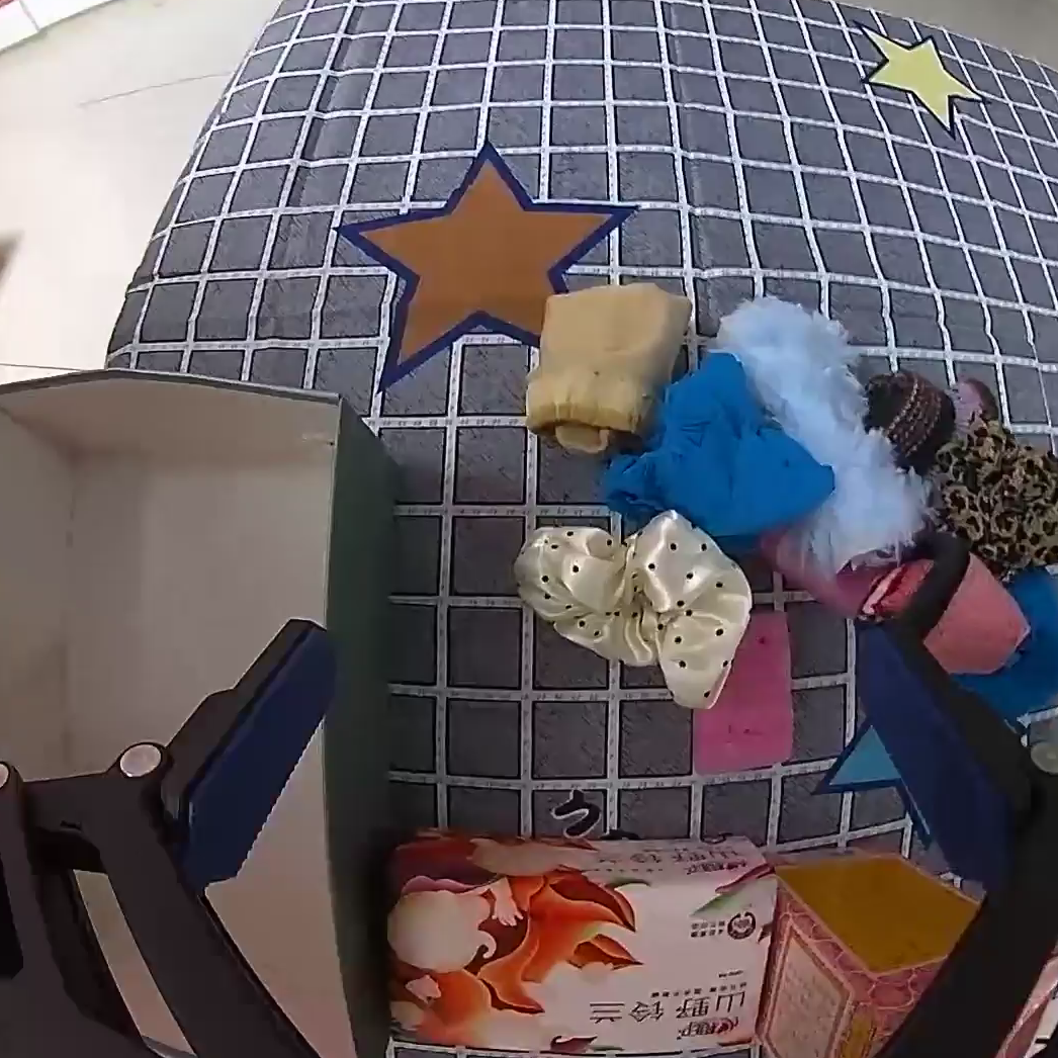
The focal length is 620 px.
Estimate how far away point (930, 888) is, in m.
0.182
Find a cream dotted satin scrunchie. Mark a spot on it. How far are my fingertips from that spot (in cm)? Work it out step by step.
Where the fingertips would meet: at (593, 610), depth: about 13.1 cm
Cream dotted satin scrunchie: at (636, 589), depth: about 22.6 cm
Forward = object depth - fingertip depth = 22.6 - 13.1 = 9.5 cm
Right of the fingertips: about 1.6 cm
Down from the fingertips: about 1.7 cm
Straight-line distance = sqrt(forward^2 + right^2 + down^2) = sqrt(9.5^2 + 1.6^2 + 1.7^2) = 9.8 cm
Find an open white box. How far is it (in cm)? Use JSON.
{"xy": [136, 568], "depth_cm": 24.9}
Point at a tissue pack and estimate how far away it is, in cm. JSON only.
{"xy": [576, 943], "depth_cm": 17.4}
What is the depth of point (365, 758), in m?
0.206
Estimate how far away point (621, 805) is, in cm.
24.8
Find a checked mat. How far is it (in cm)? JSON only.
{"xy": [712, 164], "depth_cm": 33.9}
